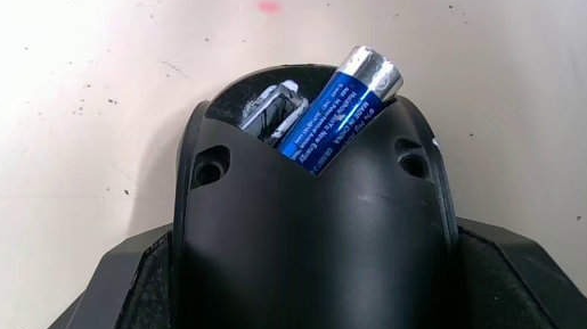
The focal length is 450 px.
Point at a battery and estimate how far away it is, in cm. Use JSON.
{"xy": [366, 81], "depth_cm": 9.2}
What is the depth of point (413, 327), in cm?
7.9
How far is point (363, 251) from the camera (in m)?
0.083
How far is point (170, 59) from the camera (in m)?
0.131
